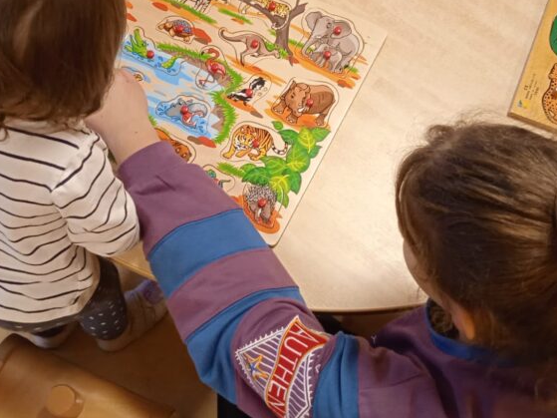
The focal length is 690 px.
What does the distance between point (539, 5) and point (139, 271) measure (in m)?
0.60

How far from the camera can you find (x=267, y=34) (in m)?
0.84

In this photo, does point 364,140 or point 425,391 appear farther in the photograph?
point 364,140

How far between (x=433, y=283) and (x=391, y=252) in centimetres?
18

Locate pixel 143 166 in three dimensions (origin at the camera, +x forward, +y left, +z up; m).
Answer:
(0.74, 0.15, 0.05)

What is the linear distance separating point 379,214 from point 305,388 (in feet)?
0.74

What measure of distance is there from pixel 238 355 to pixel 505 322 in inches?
10.2

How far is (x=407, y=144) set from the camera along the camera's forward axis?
0.81 m

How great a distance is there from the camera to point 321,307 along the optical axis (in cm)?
75

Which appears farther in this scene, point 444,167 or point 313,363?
point 313,363

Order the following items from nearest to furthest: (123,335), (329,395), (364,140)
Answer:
1. (329,395)
2. (364,140)
3. (123,335)

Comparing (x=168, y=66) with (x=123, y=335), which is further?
(x=123, y=335)

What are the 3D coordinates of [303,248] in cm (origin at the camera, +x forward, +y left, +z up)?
(76, -3, -4)

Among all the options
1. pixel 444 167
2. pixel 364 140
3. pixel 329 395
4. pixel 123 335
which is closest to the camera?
pixel 444 167

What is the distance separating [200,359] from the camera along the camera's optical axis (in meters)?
0.71

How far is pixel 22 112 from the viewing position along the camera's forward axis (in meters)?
0.62

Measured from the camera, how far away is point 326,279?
2.48ft

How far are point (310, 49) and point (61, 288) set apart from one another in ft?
1.43

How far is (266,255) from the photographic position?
0.72 m

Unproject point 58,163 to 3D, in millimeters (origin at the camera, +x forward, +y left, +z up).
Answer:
(660, 212, 44)

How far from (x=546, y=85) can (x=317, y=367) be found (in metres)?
0.45

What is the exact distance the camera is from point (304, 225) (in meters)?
0.77

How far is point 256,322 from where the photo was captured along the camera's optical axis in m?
0.68
